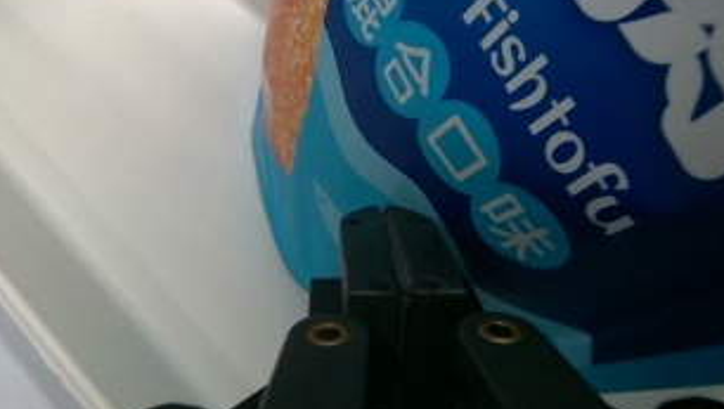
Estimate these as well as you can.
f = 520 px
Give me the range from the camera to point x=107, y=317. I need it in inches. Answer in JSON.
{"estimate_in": 6.1}
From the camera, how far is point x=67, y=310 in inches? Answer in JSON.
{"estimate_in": 6.0}
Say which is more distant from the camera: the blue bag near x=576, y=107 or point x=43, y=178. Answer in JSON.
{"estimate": "point x=43, y=178"}
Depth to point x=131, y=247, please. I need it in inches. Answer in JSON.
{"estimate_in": 6.5}
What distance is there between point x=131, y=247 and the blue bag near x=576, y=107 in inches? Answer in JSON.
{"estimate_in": 5.5}
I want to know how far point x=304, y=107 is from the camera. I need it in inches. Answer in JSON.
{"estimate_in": 5.0}
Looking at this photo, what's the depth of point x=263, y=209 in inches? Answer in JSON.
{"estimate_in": 7.1}
